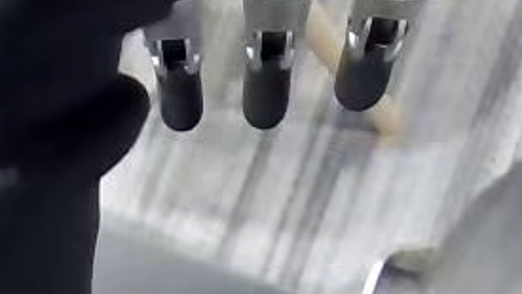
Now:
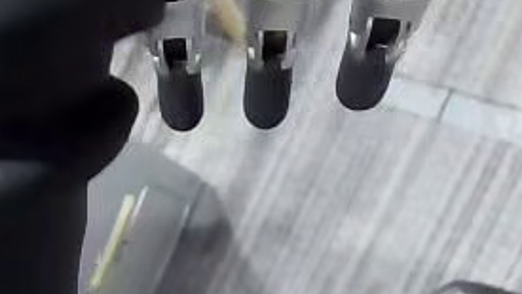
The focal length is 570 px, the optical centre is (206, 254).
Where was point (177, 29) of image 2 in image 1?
on the gripper
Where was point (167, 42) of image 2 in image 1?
on the gripper
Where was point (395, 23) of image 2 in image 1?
on the gripper
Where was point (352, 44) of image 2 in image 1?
on the gripper
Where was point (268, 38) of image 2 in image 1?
on the gripper
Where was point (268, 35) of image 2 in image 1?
on the gripper
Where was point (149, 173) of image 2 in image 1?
out of view
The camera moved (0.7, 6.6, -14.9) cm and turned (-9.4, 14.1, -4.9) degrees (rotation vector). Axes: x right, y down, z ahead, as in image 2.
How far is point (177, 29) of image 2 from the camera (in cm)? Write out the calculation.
Same point in image 1: it moves with the camera, so can't triangulate
Estimated depth ≈ 14.5 cm
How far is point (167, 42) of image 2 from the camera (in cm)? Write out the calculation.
Same point in image 1: it moves with the camera, so can't triangulate
Estimated depth ≈ 15.1 cm
